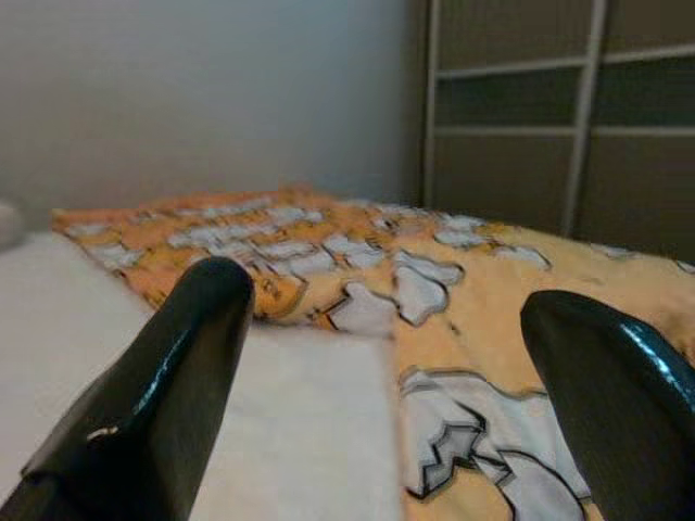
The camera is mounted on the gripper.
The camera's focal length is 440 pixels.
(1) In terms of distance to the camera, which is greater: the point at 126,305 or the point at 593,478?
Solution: The point at 126,305
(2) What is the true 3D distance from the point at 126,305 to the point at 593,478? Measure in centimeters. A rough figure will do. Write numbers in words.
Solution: Seventy-two centimetres
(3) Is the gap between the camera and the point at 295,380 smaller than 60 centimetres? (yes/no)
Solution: Yes
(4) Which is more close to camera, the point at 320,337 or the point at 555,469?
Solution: The point at 555,469
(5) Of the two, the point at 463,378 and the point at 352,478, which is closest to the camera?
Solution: The point at 352,478
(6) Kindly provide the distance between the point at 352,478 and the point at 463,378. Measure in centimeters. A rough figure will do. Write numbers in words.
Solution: Fifteen centimetres
